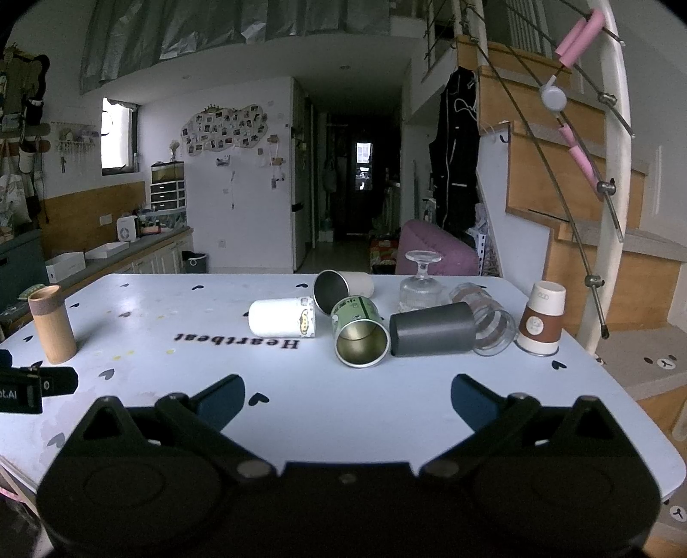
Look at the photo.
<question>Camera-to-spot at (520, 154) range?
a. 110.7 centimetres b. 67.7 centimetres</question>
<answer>b. 67.7 centimetres</answer>
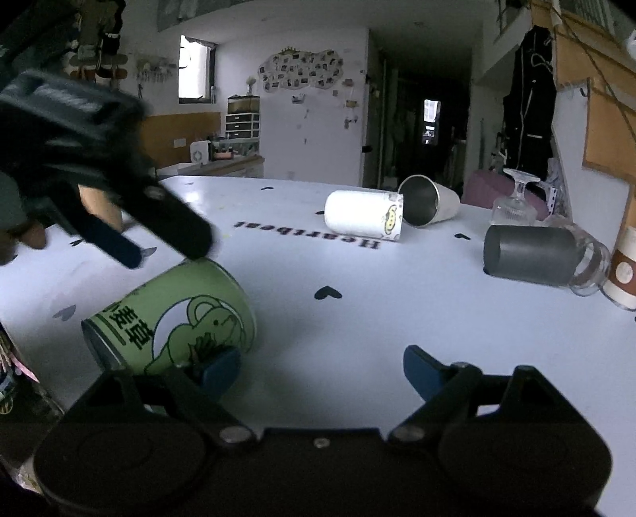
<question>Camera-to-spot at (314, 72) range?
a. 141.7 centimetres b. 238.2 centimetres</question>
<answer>b. 238.2 centimetres</answer>
